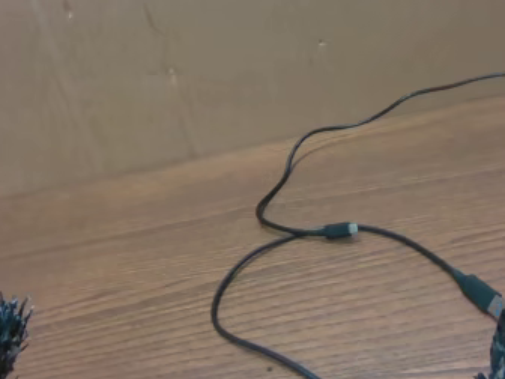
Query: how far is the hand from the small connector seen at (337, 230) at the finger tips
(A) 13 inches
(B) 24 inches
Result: A
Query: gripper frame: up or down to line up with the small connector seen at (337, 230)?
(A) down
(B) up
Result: A
